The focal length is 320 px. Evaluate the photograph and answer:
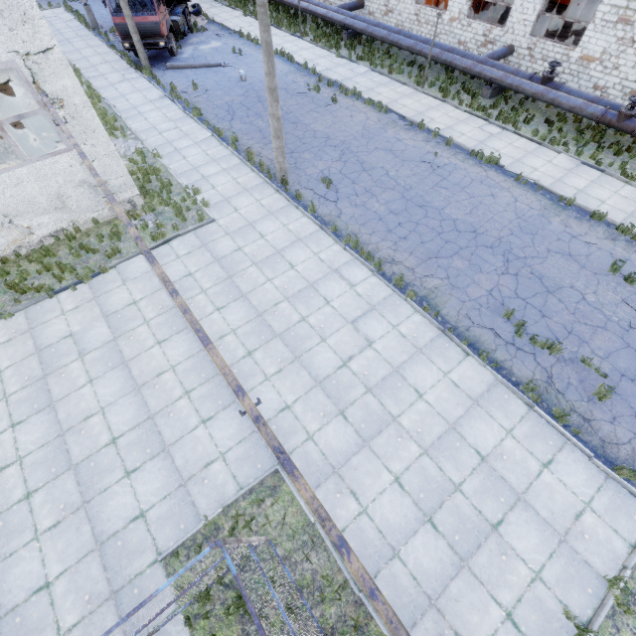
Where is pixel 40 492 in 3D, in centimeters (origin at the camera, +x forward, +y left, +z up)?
(746, 652, -409)

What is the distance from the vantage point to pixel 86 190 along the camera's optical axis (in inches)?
463

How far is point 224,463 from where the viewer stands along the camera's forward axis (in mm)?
7750

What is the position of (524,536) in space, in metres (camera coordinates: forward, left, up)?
(6.85, -4.44, -4.70)

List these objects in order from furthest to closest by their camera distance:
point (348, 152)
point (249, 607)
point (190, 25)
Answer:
point (190, 25) → point (348, 152) → point (249, 607)

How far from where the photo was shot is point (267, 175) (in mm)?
14203

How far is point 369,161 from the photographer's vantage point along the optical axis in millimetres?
14922

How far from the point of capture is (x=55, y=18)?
92.8 ft

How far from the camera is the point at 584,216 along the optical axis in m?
12.5

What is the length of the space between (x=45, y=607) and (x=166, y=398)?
4452mm

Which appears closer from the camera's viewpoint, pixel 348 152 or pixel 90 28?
pixel 348 152

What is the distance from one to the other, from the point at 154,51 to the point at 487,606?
112 feet

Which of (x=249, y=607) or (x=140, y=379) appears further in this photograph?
(x=140, y=379)

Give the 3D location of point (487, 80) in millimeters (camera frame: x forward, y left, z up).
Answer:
(17812, -9491, 13276)

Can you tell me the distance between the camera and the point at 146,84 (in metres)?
20.1

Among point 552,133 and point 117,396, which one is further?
point 552,133

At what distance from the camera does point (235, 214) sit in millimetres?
12953

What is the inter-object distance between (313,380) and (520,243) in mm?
9265

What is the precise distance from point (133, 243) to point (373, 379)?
33.4ft

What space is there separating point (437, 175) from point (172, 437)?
1444cm

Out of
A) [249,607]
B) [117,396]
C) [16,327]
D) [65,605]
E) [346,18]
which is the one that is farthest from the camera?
[346,18]

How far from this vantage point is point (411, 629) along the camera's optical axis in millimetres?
6070

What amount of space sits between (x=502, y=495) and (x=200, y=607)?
6.83 m
